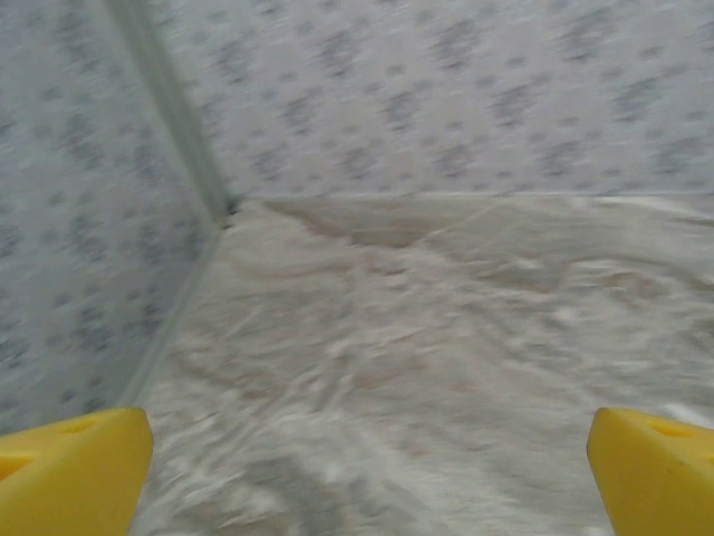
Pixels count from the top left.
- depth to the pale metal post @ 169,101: 49 cm
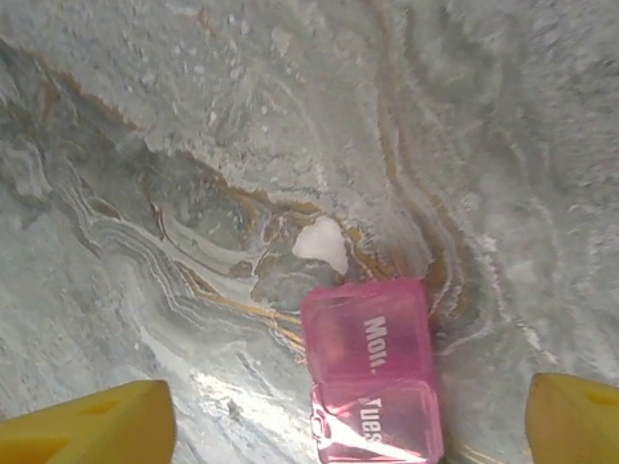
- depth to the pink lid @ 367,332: 16 cm
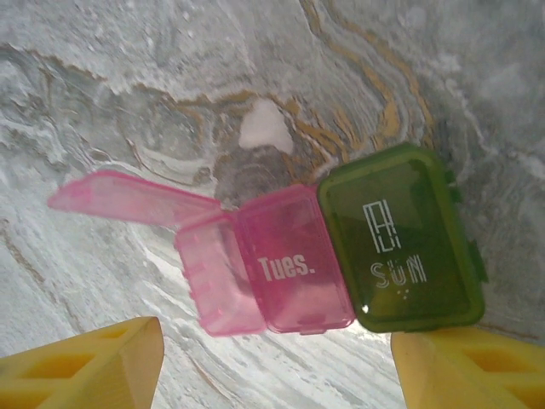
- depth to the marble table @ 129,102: 15 cm
